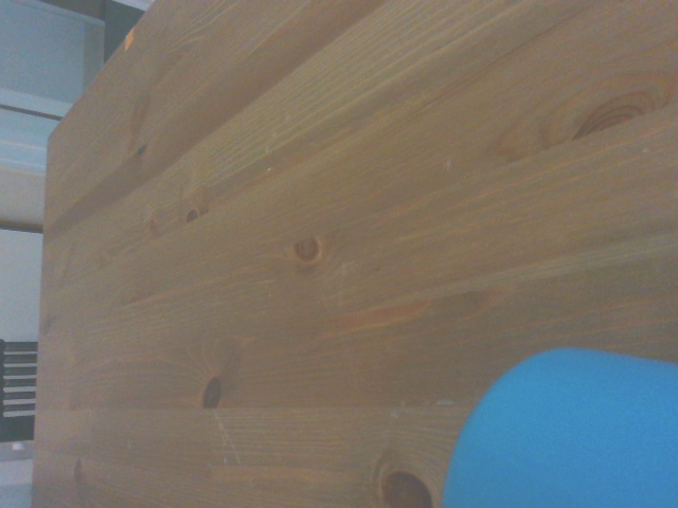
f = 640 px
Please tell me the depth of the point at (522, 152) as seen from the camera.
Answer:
The depth is 24.9 cm.
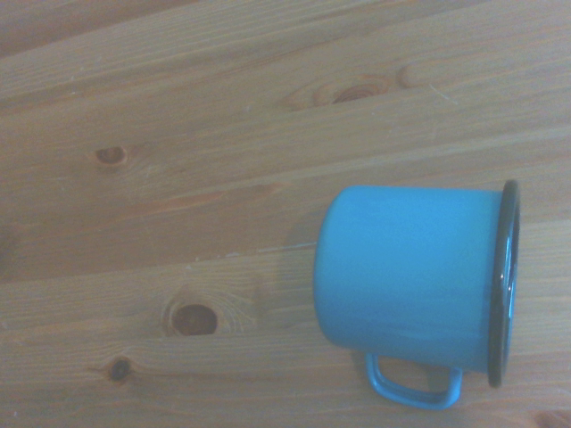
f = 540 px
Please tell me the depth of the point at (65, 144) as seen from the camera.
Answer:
The depth is 41.5 cm.
